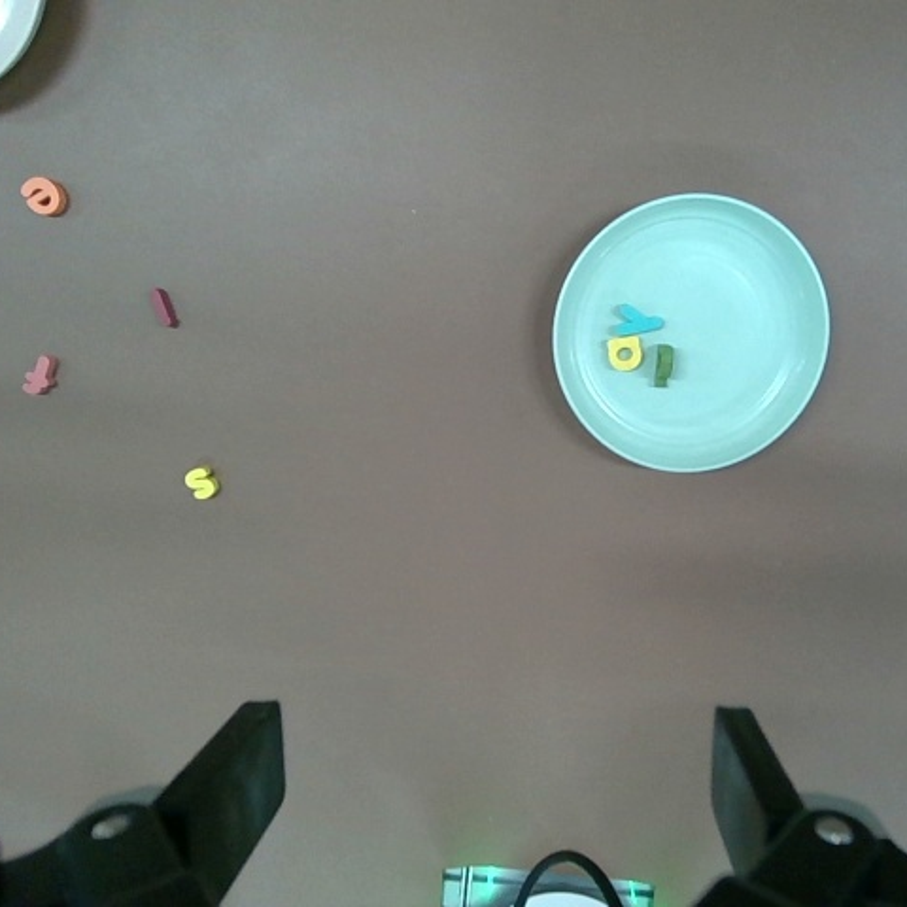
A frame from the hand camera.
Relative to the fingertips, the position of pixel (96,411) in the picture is higher.
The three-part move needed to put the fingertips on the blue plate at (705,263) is 12.6 centimeters to the right, 15.6 centimeters up and 38.6 centimeters forward.
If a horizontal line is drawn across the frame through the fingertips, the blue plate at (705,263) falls above it.
